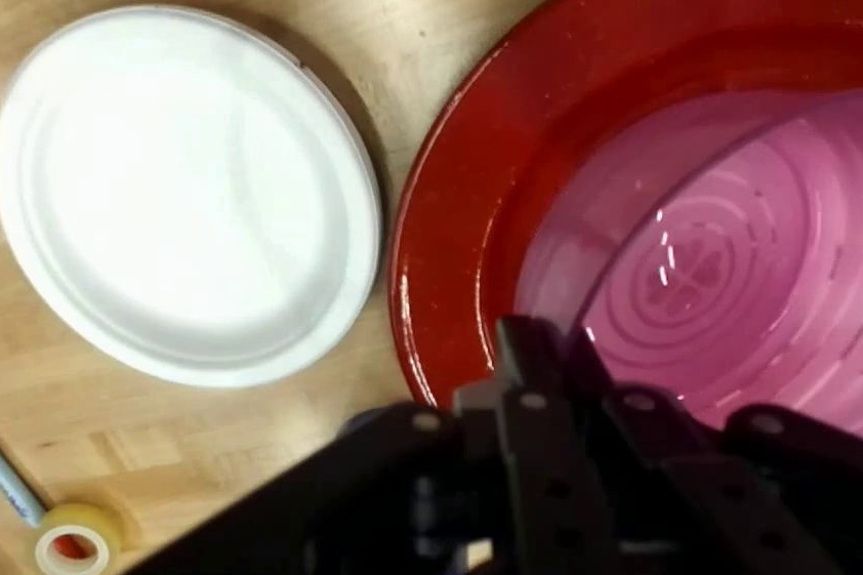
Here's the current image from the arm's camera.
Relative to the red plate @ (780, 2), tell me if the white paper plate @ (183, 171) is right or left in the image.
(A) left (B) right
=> (A)
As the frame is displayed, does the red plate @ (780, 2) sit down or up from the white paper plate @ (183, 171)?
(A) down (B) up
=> (B)
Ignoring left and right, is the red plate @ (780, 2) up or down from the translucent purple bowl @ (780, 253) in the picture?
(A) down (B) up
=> (B)
